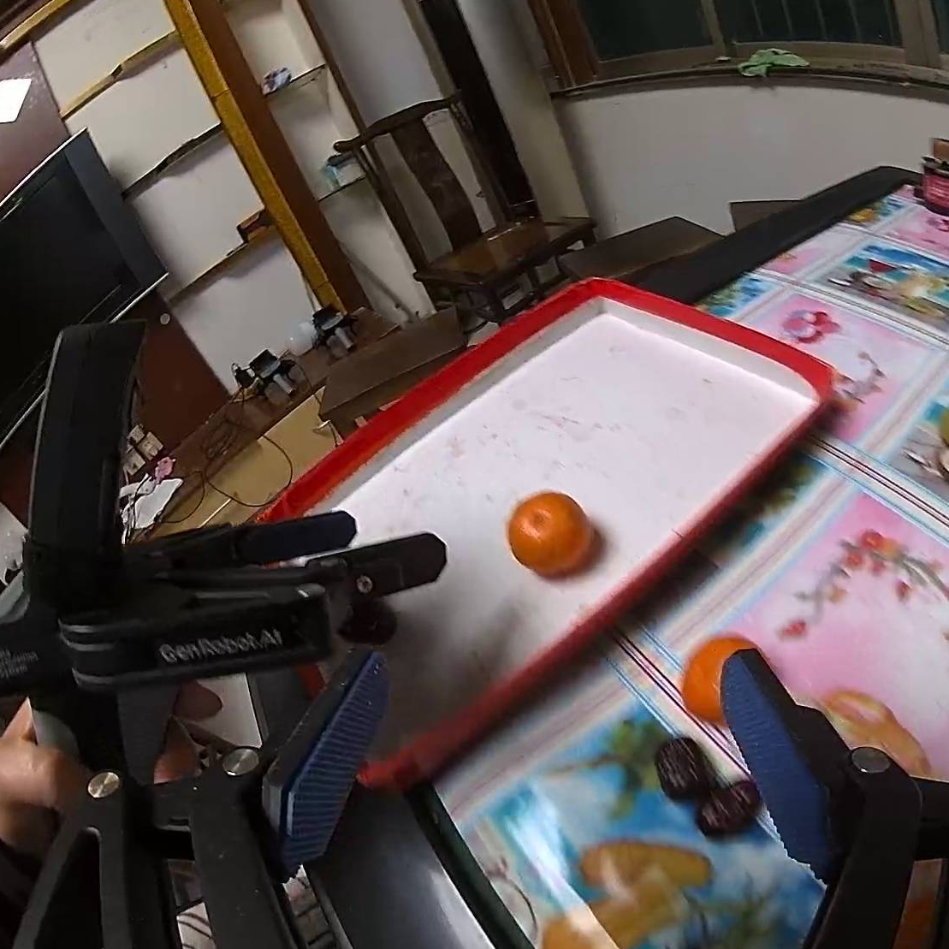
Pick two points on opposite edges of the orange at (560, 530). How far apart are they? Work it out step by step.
Physical span ≈ 3.7 cm
Endpoints: (517, 562), (585, 512)
Span in pixels = √((585 − 517)² + (562 − 512)²) = 84 px
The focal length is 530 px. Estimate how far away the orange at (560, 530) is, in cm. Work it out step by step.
Depth = focal length × physical span ÷ span in pixels = 530 × 3.7 ÷ 84 = 23.3 cm
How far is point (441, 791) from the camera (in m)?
0.197
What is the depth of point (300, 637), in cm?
12.2
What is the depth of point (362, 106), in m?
1.358
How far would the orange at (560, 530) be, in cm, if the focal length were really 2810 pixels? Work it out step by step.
Depth = focal length × physical span ÷ span in pixels = 2810 × 3.7 ÷ 84 = 123.8 cm
